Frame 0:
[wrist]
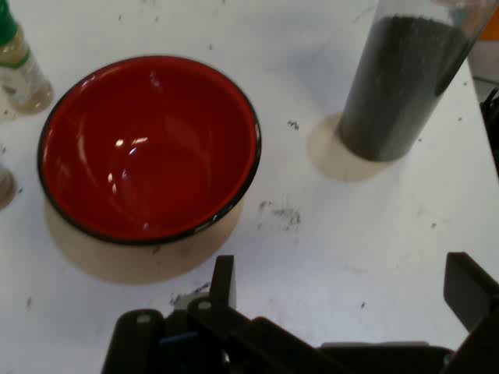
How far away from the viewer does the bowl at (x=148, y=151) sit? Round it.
about 39 cm
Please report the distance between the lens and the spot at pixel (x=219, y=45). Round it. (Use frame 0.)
about 46 cm
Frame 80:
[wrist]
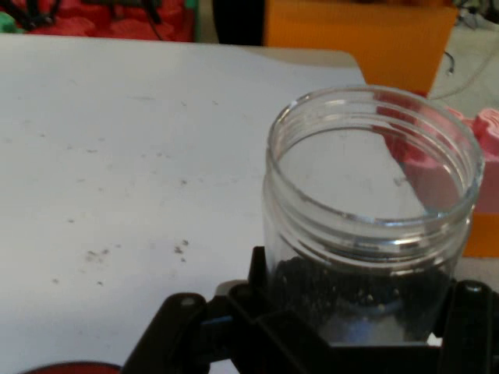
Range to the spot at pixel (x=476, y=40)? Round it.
about 217 cm
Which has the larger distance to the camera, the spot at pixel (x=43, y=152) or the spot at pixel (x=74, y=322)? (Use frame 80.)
the spot at pixel (x=43, y=152)
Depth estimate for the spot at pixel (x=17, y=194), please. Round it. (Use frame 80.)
about 46 cm
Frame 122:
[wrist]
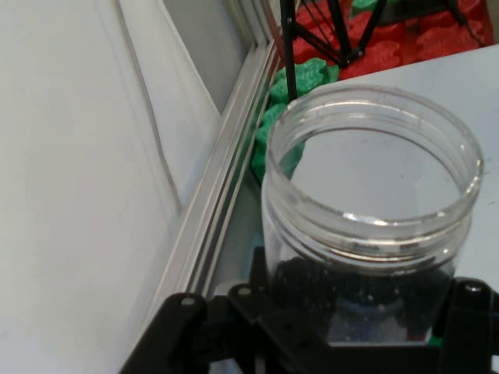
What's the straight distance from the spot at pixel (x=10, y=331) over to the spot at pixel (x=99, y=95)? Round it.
about 33 cm
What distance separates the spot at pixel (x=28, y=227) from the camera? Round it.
about 52 cm
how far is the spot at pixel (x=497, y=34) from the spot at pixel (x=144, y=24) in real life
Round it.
about 64 cm
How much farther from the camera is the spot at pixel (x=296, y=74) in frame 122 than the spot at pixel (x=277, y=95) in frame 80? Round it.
37 cm
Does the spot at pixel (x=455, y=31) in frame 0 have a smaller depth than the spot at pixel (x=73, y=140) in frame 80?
yes
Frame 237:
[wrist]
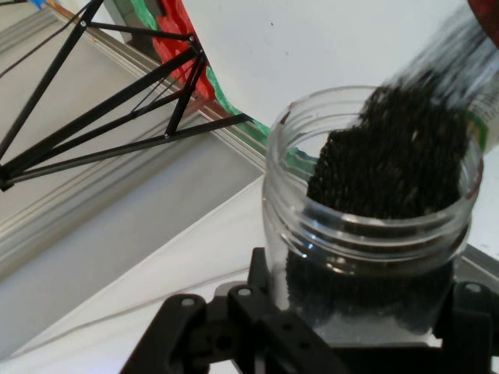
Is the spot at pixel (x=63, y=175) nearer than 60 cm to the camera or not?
no
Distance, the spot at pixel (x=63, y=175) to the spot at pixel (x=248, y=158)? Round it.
about 46 cm
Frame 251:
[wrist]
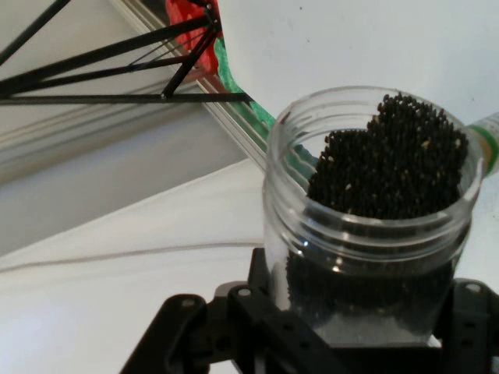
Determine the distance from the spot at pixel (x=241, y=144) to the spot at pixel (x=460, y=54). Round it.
about 64 cm
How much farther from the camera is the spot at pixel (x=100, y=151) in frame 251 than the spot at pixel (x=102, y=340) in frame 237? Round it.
24 cm
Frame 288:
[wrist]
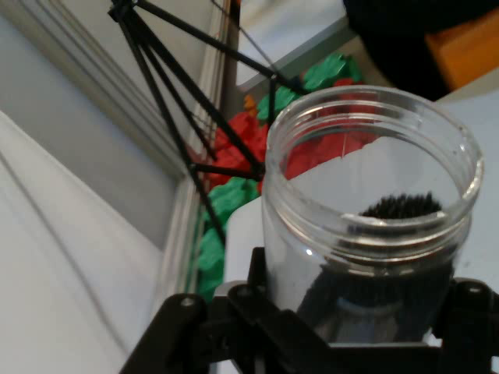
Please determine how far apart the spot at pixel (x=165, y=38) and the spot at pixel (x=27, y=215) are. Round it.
about 102 cm
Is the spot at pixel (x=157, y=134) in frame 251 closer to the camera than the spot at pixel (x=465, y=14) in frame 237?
no
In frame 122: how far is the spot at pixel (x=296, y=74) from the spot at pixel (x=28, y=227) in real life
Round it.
about 66 cm
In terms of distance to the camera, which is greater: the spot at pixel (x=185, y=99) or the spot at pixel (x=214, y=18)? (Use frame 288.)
the spot at pixel (x=214, y=18)
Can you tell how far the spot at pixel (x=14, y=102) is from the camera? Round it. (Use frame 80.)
about 58 cm
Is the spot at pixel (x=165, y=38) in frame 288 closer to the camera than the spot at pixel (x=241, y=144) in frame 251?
no
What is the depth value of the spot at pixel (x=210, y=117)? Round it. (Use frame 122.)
about 93 cm
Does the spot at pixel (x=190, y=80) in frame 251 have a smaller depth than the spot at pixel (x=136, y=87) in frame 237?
no
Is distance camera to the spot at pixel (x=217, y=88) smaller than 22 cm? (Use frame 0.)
no
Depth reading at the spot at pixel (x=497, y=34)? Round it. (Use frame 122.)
about 88 cm
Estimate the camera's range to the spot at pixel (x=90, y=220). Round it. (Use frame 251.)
about 90 cm
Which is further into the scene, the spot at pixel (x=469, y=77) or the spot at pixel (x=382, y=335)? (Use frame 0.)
the spot at pixel (x=469, y=77)
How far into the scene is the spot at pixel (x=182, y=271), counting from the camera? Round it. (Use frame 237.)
about 87 cm
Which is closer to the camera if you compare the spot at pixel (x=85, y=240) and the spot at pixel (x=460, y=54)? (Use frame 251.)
the spot at pixel (x=460, y=54)
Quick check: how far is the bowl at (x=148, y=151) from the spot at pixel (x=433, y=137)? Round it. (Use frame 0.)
about 24 cm
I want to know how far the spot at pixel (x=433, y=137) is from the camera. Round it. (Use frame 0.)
about 41 cm
